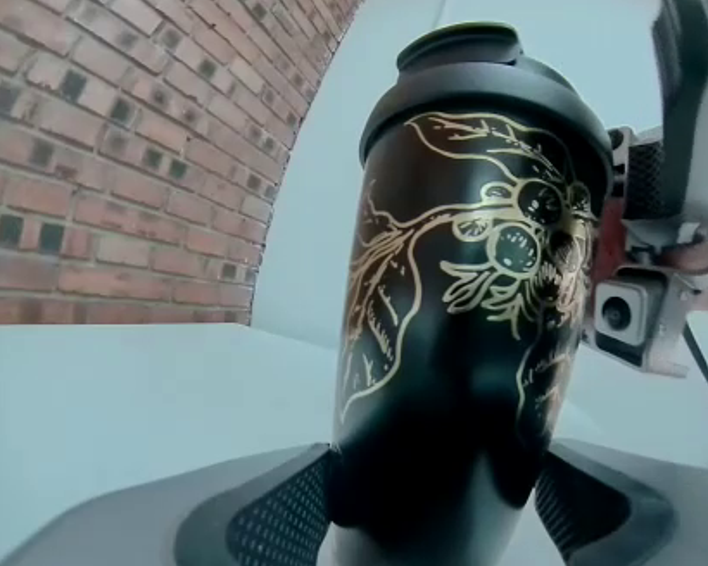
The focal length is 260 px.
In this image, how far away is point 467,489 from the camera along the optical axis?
61mm

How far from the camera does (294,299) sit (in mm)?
703

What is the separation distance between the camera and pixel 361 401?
0.079 m

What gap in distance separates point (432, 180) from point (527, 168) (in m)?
0.028

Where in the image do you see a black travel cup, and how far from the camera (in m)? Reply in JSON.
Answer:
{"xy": [460, 316], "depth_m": 0.064}

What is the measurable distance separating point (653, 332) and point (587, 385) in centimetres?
47.1

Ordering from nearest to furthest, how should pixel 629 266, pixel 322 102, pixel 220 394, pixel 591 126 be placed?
pixel 591 126, pixel 629 266, pixel 220 394, pixel 322 102

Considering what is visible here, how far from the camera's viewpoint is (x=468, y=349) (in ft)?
0.205

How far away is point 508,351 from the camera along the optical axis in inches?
2.37

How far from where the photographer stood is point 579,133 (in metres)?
0.058

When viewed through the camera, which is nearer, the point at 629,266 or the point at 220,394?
the point at 629,266

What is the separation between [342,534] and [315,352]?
452 millimetres

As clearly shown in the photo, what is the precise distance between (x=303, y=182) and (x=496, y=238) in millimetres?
767

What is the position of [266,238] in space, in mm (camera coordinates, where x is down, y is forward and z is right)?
(-128, 782, -254)

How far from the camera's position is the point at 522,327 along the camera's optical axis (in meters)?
0.060

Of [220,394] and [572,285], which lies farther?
[220,394]

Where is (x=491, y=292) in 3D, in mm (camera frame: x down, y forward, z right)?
(2, 62, 36)

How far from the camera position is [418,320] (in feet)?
0.226
